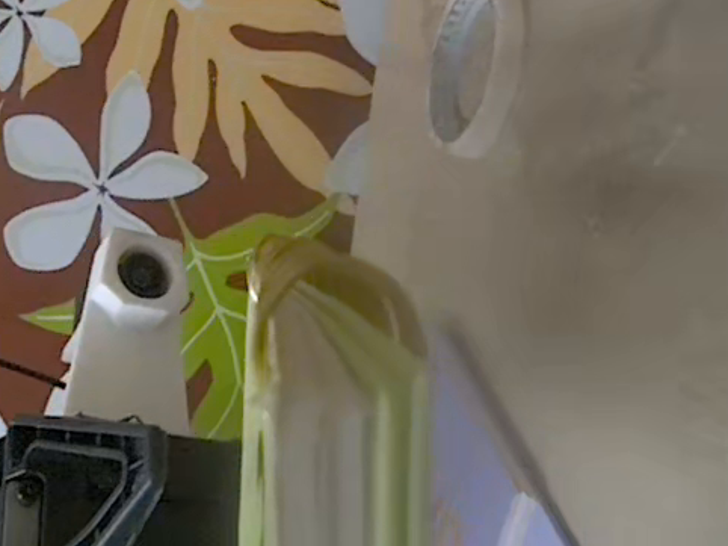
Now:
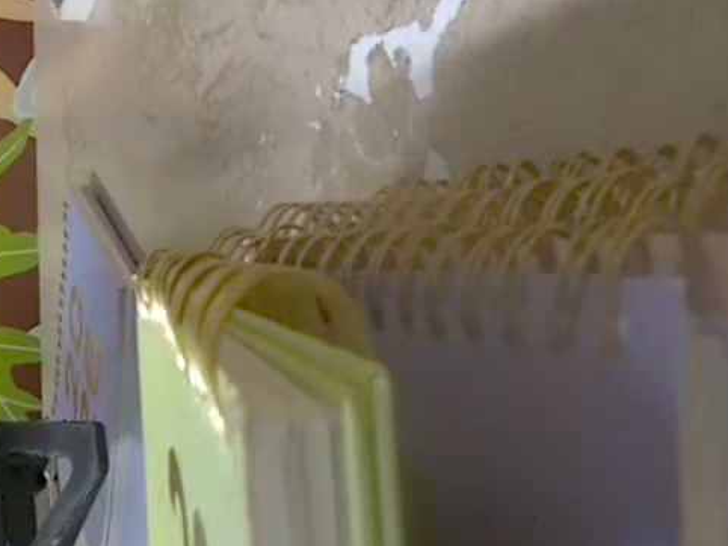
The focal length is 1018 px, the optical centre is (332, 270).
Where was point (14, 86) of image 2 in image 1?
[330, 159]
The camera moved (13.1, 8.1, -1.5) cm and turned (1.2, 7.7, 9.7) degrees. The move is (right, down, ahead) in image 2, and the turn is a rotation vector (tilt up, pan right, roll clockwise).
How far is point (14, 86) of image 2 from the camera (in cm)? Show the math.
In image 1: (330, 159)
Lens distortion: small, but non-square pixels can throw off triangulation
Depth by eye ≈ 80.7 cm
